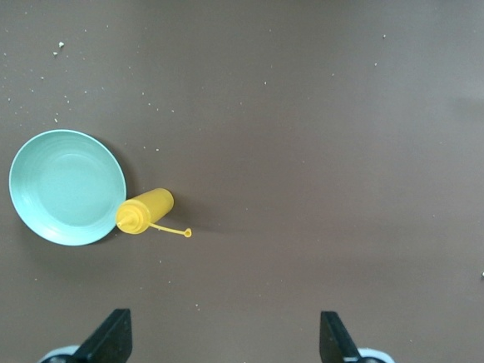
the 3d offset from hand to the yellow squeeze bottle at <140, 212> in hand frame
Measure in mm. 131 left, 15 up, 263 forward
